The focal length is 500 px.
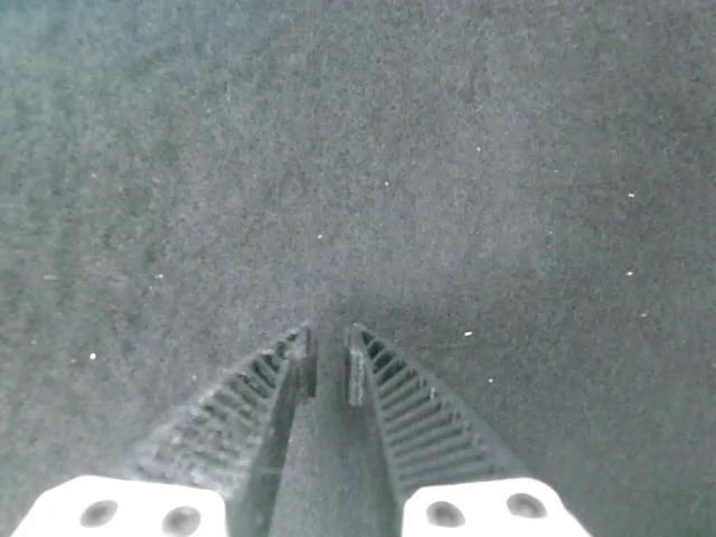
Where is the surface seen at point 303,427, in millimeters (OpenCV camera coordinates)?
(-18, 43, 137)

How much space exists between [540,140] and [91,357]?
0.461 ft

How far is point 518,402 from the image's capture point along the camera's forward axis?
0.462ft

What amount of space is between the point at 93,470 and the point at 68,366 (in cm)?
2.9

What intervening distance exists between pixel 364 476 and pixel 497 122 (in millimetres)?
107

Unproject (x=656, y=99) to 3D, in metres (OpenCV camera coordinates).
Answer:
(0.086, -0.051, 0.151)

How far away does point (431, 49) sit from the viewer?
0.490 ft

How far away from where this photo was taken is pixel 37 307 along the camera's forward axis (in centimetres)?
13.8

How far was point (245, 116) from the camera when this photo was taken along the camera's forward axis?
145mm

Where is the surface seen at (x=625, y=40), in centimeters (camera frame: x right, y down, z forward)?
(7.7, -6.9, 15.3)

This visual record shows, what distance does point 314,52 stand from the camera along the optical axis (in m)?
0.148

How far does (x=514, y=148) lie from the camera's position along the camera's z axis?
14.8 centimetres

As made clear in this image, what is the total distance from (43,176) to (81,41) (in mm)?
40

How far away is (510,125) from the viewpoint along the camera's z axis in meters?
0.148

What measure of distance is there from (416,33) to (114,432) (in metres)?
0.141

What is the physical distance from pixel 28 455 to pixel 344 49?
14.2 cm

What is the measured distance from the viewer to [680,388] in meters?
0.143

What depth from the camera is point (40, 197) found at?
0.461 ft
